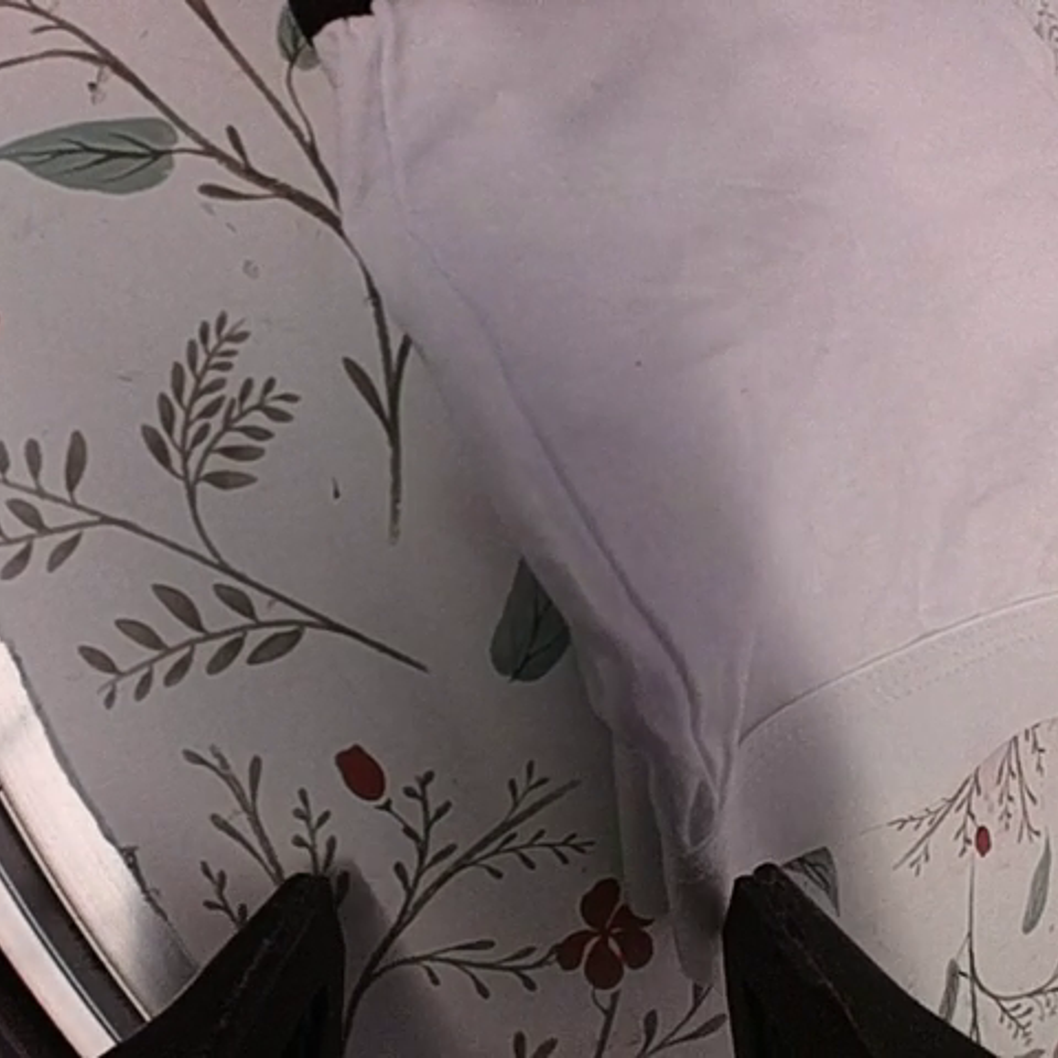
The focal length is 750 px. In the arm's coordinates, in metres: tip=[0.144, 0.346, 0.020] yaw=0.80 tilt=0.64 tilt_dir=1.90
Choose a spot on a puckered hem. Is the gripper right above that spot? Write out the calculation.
Puckered hem: pixel (697, 772)
Going straight down, the gripper lands at: (509, 881)
Error right in the image ≈ 0.019 m
Error up in the image ≈ 0.020 m
Image right, in the arm's axes = (cos(yaw), sin(yaw)) = (cos(0.80), sin(0.80)) = (0.697, 0.717)
Image up, in the arm's axes = (-sin(yaw), cos(yaw)) = (-0.717, 0.697)
Move = error right × image right + error up × image up = 0.019 × (0.697, 0.717) + 0.020 × (-0.717, 0.697) = (-0.001, 0.028) m
New position = tip + move = (0.144, 0.346) + (-0.001, 0.028) = (0.143, 0.374) m
Distance to move = √((-0.001)² + 0.028²) = 0.028 m
Lined up (within 0.02 m)? 0.028 ≥ 0.02, so no
